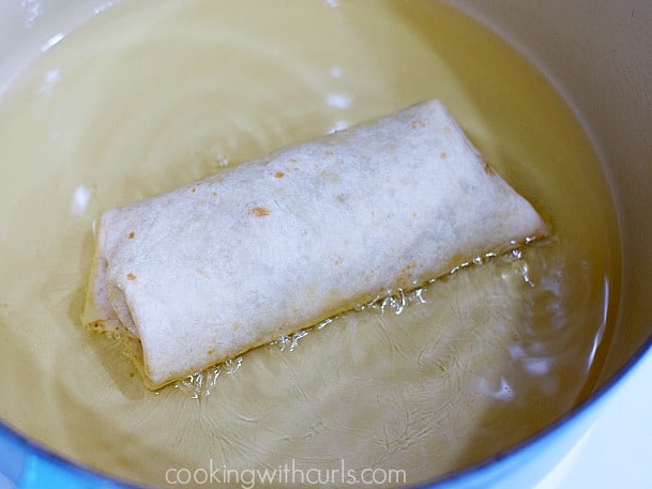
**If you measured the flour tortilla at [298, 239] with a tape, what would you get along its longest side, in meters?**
I'd guess 0.140 m.

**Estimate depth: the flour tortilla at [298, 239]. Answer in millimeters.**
It's roughly 385 mm from the lens.

